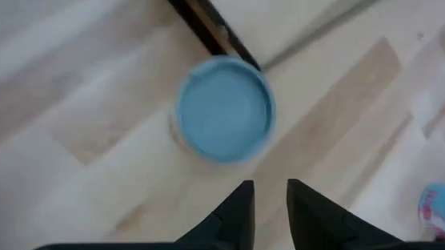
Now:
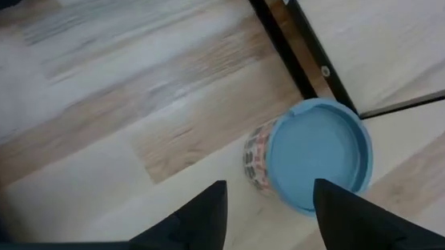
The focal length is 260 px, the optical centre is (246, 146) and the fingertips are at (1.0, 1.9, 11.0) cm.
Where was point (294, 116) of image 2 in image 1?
[198, 79]
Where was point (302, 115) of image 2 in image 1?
[207, 76]
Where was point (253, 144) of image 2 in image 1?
[171, 111]
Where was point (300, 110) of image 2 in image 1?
[202, 71]
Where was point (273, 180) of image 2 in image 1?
[188, 140]
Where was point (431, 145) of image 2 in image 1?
[339, 83]
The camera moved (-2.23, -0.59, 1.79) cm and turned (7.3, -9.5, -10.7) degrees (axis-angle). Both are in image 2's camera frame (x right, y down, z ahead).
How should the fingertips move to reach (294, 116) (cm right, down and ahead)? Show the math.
Same point in image 1: (198, 79)
Lens distortion: small
Without the rotation = (198, 79) rotated by (-7.3, 9.5, 10.7) degrees = (252, 110)
Parallax in x = 252 − 294 = -42 px
Pixels from centre = 252 − 246 = 6 px
Depth = (focal length × move right − pixels from centre × move ahead) ÷ parallax = (260 × (-2.23) − 6 × 1.79) ÷ (-42) = (-579.8 − 10.74) ÷ (-42) = -590.54 ÷ (-42) = 14.1 cm
Right of the camera = (x − centre x) × depth ÷ focal length = (294 − 246) × 14.1 ÷ 260 = 2.6 cm
Down from the camera = (y − centre y) × depth ÷ focal length = (116 − 146) × 14.1 ÷ 260 = -1.6 cm
From the fingertips = (right, down, depth) − fingertips = (2.6, -1.6, 14.1) − (1.0, 1.9, 11.0) = (1.6, -3.5, 3.1) cm
Between the fingers? no
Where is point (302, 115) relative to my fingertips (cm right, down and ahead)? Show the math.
Same point in image 1: (207, 76)
Lens distortion: small
Without the rotation = (207, 76) rotated by (-7.3, 9.5, 10.7) degrees = (261, 109)
Parallax in x = 261 − 302 = -41 px
Pixels from centre = 261 − 246 = 15 px
Depth = (focal length × move right − pixels from centre × move ahead) ÷ parallax = (260 × (-2.23) − 15 × 1.79) ÷ (-41) = (-579.8 − 26.85) ÷ (-41) = -606.65 ÷ (-41) = 14.8 cm
Right of the camera = (x − centre x) × depth ÷ focal length = (302 − 246) × 14.8 ÷ 260 = 3.2 cm
Down from the camera = (y − centre y) × depth ÷ focal length = (115 − 146) × 14.8 ÷ 260 = -1.8 cm
From the fingertips = (right, down, depth) − fingertips = (3.2, -1.8, 14.8) − (1.0, 1.9, 11.0) = (2.2, -3.7, 3.8) cm
Between the fingers? no
